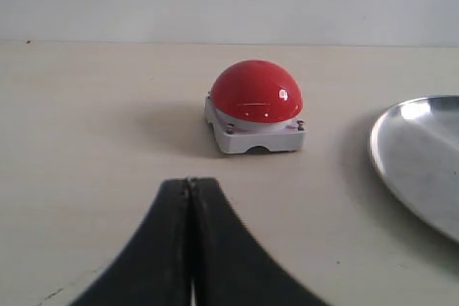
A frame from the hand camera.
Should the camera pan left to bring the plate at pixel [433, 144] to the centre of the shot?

No

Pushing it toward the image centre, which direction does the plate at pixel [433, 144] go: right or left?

Left

